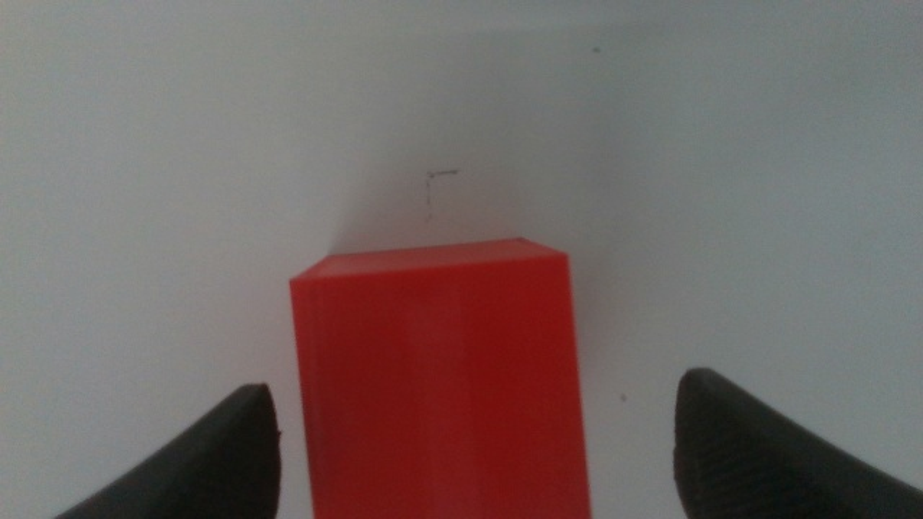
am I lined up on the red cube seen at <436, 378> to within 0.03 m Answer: yes
